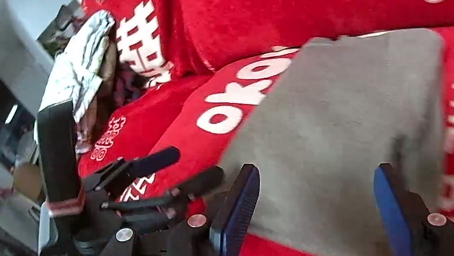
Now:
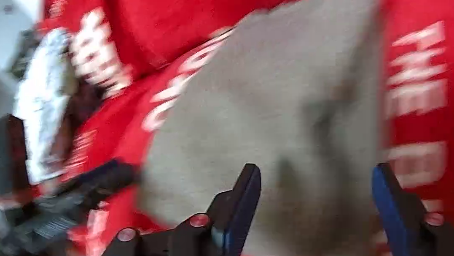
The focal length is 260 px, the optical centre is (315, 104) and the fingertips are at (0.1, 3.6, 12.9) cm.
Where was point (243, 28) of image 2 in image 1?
[312, 51]
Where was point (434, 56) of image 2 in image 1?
out of view
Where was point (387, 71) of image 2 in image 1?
[441, 111]
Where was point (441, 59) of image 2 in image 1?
out of view
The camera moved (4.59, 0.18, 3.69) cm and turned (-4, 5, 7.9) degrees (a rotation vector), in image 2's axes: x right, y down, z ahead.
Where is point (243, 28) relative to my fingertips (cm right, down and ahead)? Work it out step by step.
Same point in image 1: (312, 51)
Lens distortion: too large to triangulate
Depth ~ 33.2 cm
Right of the camera ~ -9.8 cm
Down from the camera ~ -10.3 cm
From the fingertips = (right, down, depth) - fingertips = (-9.8, -10.3, 33.2) - (0.1, 3.6, 12.9) = (-9.9, -13.9, 20.3) cm
Between the fingers? no
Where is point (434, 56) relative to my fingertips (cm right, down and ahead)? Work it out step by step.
Same point in image 1: out of view, so can't triangulate
Depth ~ 20.1 cm
Right of the camera ~ 10.0 cm
Down from the camera ~ -4.0 cm
From the fingertips = (right, down, depth) - fingertips = (10.0, -4.0, 20.1) - (0.1, 3.6, 12.9) = (9.9, -7.6, 7.2) cm
Between the fingers? no
